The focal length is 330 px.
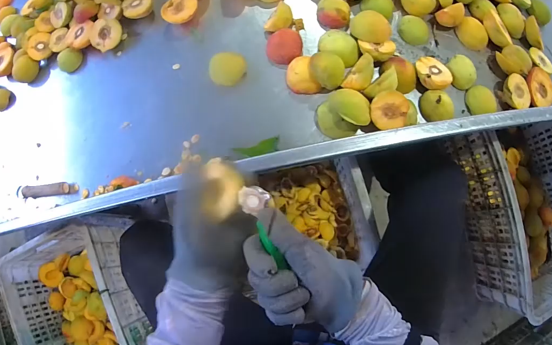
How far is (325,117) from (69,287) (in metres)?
0.768

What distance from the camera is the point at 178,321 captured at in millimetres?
295

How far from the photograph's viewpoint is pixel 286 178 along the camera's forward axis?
69.1 cm

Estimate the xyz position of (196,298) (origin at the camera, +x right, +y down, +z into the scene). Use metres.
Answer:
(-0.077, 0.126, 0.305)

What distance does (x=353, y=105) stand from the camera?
42.1 cm

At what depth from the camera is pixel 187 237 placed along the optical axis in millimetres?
326

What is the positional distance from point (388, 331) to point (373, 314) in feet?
0.083

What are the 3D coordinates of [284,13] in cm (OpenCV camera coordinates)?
(2.3, -25.3, 48.0)

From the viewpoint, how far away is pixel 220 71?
483mm

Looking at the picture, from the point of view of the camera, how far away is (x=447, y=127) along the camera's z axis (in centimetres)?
41.1

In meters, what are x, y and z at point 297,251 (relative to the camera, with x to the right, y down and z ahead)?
(0.020, 0.071, 0.295)

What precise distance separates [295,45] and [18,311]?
0.880 meters

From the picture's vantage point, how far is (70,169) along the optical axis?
0.498 m

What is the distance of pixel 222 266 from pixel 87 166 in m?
0.331

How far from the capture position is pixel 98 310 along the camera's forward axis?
0.733 meters

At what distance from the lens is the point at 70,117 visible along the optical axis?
51.8 cm
